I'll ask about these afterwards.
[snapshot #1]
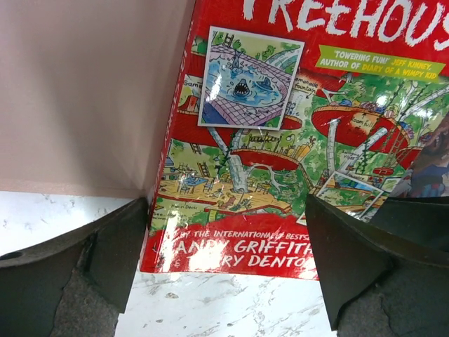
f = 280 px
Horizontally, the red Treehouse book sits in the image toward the right.
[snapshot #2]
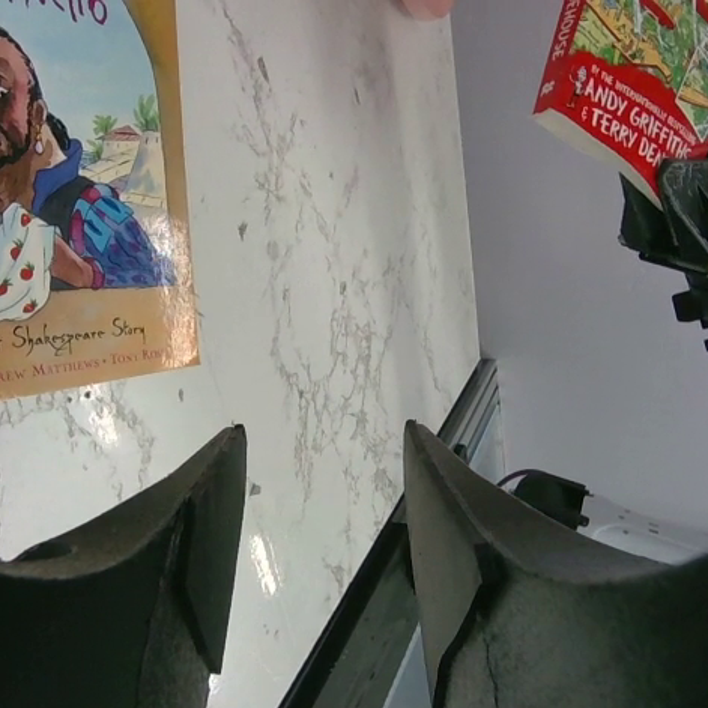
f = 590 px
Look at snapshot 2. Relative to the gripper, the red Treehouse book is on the right.
